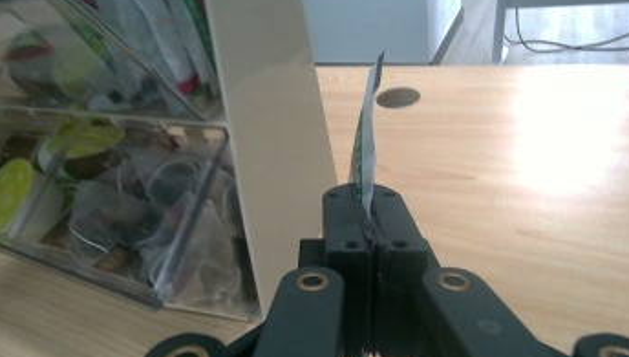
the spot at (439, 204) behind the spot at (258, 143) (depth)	84 mm.
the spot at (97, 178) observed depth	270 mm.
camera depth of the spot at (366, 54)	1896 mm.
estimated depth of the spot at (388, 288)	79 mm.
